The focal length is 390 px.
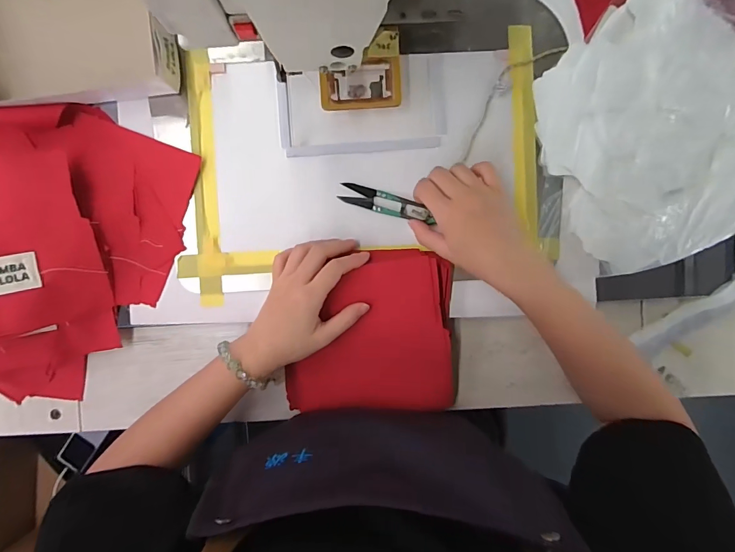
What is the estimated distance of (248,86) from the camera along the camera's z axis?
406mm

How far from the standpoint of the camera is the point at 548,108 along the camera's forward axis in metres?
0.41

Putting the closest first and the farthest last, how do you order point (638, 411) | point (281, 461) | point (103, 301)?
point (281, 461) < point (638, 411) < point (103, 301)

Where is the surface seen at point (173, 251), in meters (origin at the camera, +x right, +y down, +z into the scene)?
(-0.206, -0.026, 0.411)

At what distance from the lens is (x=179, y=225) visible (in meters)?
0.41

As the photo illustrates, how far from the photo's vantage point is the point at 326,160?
0.41 meters

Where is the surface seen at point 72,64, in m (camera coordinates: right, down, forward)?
(-0.337, -0.241, 0.442)

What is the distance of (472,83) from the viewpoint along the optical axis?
408mm

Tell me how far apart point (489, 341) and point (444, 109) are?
0.849ft

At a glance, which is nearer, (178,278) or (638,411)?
(638,411)

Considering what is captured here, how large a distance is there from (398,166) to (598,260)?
23.5 centimetres

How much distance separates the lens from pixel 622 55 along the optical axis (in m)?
0.39

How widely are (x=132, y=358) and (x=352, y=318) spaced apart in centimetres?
25.7

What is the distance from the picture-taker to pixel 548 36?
15.91 inches

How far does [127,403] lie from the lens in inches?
16.71

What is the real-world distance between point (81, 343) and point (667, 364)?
0.64 meters

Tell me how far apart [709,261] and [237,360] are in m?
0.49

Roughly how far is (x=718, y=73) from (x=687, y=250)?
17.2cm

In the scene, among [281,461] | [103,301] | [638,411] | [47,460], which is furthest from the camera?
[47,460]

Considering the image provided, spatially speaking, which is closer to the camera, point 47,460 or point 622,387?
point 622,387

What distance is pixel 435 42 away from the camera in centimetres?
40.8

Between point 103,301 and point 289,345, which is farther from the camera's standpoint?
point 103,301

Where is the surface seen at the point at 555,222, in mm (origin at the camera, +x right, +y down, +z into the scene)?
(199, -57, 409)
